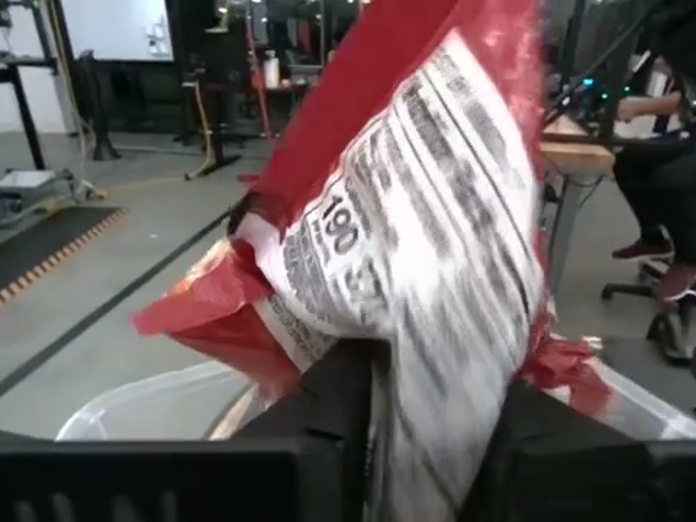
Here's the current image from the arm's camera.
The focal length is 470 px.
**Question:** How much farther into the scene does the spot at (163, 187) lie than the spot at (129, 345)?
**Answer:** Approximately 1.99 m

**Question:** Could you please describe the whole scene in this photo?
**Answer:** A dark gripper holds a crinkled packet with a large printed panel up close to the camera, above a clear plastic container. Behind it is a workshop-like room with a grey floor, assorted equipment and a person seated on the right.

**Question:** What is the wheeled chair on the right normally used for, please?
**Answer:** It is normally used for sitting on while working.

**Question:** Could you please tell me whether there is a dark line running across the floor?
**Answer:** Yes, there is.

